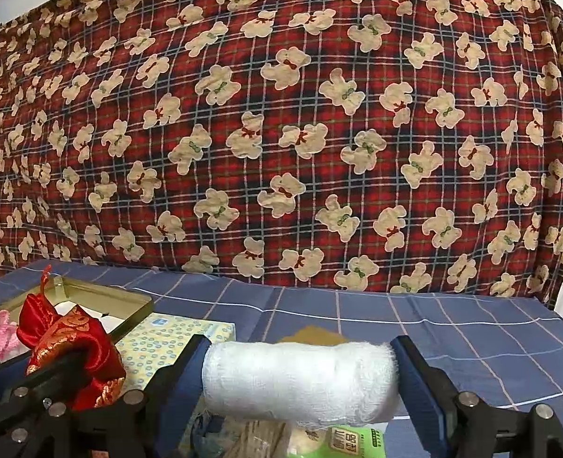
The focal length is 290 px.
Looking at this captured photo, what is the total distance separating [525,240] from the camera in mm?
422

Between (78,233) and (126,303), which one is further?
(78,233)

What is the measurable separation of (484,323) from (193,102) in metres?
0.584

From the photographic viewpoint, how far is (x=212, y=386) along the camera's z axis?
0.093m

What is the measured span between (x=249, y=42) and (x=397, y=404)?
0.501 meters

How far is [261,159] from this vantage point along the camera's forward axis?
448 millimetres

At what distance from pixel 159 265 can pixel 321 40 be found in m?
0.486

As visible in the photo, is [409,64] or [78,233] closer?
[409,64]

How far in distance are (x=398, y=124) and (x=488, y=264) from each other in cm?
30.9

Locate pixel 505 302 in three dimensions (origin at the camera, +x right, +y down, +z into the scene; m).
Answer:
(0.430, 0.128, 0.418)

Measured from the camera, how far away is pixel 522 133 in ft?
1.288

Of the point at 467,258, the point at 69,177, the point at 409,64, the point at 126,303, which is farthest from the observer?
the point at 69,177

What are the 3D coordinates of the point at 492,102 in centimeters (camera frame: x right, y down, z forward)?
(37.3, -24.5, 38.2)

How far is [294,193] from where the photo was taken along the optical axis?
45.8 centimetres

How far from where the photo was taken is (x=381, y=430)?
0.162 meters

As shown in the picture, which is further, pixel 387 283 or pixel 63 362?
pixel 387 283

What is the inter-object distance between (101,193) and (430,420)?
593 mm

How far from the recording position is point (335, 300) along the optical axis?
1.434 ft

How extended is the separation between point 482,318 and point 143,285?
57.3 cm

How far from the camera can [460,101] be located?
40.1 centimetres

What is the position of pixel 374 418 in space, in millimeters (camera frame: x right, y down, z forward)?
(36, 73, 90)

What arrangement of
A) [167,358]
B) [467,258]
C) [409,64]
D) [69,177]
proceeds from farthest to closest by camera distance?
[69,177]
[467,258]
[409,64]
[167,358]

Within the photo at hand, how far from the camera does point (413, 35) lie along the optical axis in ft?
1.264
